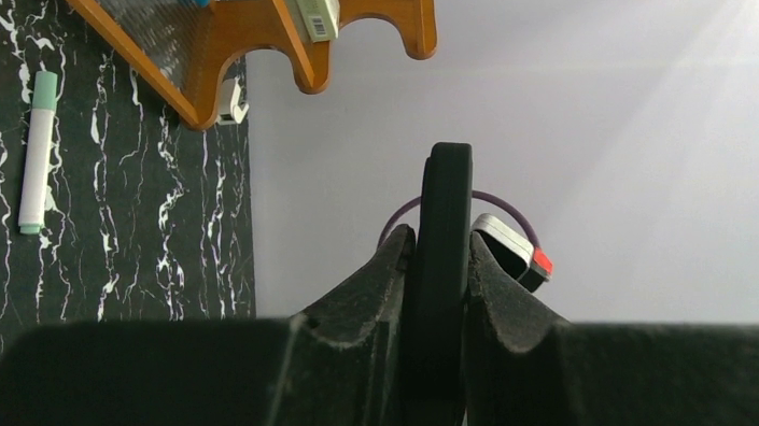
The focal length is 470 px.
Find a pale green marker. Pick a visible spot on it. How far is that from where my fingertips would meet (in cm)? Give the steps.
Where the fingertips would meet: pixel (435, 239), depth: about 14.9 cm
Pale green marker: pixel (38, 153), depth: about 33.5 cm
Forward = object depth - fingertip depth = 33.5 - 14.9 = 18.6 cm
Right of the fingertips: about -29.3 cm
Down from the fingertips: about -4.0 cm
Distance = sqrt(forward^2 + right^2 + down^2) = sqrt(18.6^2 + (-29.3)^2 + (-4.0)^2) = 34.9 cm
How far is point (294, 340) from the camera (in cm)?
3.8
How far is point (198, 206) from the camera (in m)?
0.576
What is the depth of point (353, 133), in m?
0.794
